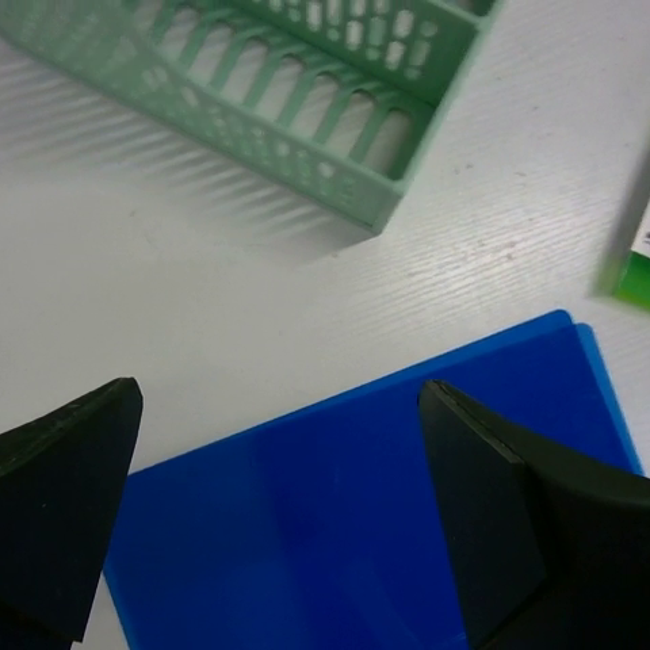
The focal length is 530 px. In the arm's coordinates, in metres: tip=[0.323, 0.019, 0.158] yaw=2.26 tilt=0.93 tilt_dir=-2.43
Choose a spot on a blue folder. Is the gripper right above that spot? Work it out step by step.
Blue folder: pixel (336, 542)
Going straight down, the gripper lands at: (298, 373)
Offset right in the image ≈ 0.022 m
Offset up in the image ≈ -0.098 m
Image right, in the arm's axes = (cos(yaw), sin(yaw)) = (cos(2.26), sin(2.26)) = (-0.636, 0.772)
Image up, in the arm's axes = (-sin(yaw), cos(yaw)) = (-0.772, -0.636)
Move = offset right * image right + offset up * image up = 0.022 * (-0.636, 0.772) + (-0.098) * (-0.772, -0.636) = (0.062, 0.079) m
Target = tip + move = (0.323, 0.019) + (0.062, 0.079) = (0.385, 0.098) m
Distance to move = sqrt(0.062^2 + 0.079^2) = 0.100 m
Lined up (within 0.02 m)? 0.100 >= 0.02, so no
